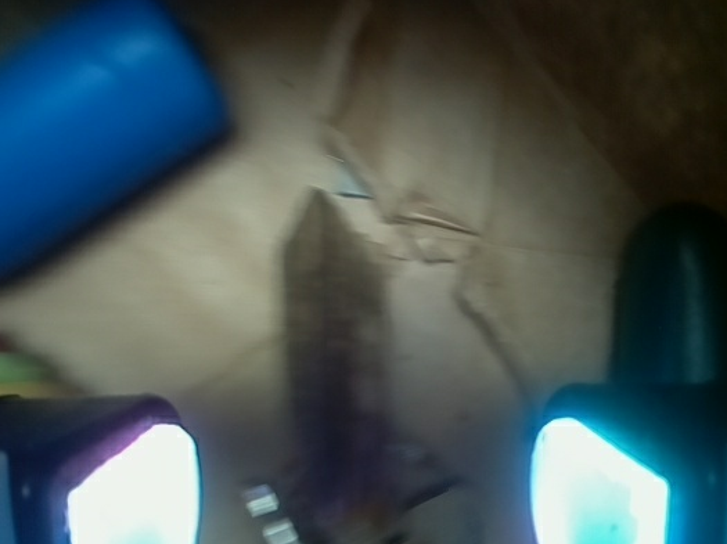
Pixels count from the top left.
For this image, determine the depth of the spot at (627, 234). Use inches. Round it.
4 in
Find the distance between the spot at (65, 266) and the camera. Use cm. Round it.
10 cm
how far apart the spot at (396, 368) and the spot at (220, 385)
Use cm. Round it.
4 cm
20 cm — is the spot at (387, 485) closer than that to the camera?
Yep
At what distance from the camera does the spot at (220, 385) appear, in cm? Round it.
10 cm
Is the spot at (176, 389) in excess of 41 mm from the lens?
Yep
